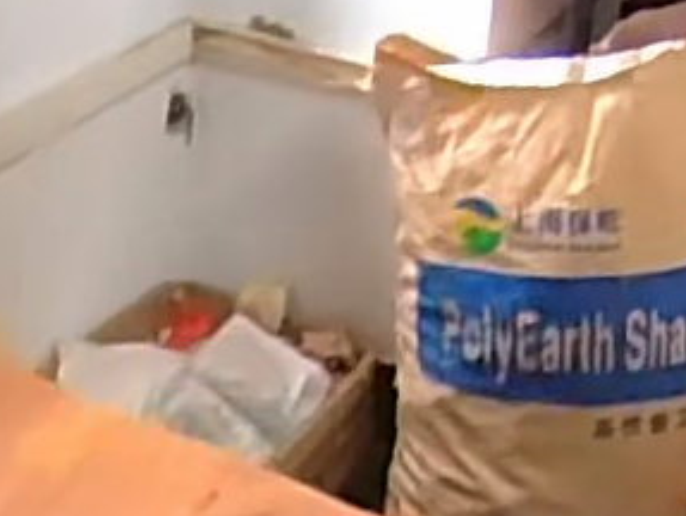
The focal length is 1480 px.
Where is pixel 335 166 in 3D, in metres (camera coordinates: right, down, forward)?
(-0.008, -0.109, 1.758)

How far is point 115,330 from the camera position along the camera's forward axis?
183.4 cm

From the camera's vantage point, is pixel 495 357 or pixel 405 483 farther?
pixel 405 483

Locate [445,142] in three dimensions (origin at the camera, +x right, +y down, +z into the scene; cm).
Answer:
(10.0, -11.3, 143.9)

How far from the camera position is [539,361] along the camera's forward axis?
1.46 metres

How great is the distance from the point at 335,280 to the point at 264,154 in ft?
0.58

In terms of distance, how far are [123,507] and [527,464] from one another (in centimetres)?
77.5

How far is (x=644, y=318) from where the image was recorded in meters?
1.45

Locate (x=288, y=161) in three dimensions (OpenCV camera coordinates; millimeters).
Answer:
(-66, -116, 1777)

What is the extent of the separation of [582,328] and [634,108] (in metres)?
0.22

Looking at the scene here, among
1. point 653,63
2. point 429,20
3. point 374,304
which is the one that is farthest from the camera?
point 374,304

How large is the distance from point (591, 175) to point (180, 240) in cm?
61.4

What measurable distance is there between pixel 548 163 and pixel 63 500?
28.13 inches

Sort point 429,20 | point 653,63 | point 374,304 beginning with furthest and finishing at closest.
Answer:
point 374,304, point 429,20, point 653,63

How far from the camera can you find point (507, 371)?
4.805ft

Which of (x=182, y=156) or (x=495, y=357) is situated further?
(x=182, y=156)

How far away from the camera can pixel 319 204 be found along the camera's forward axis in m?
1.78

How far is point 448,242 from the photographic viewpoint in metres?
1.46

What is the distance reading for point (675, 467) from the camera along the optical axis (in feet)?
4.92

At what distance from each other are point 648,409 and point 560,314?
140 millimetres

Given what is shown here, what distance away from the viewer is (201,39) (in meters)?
1.75

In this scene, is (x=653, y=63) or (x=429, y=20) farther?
(x=429, y=20)

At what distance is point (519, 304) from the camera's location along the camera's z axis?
4.751 feet
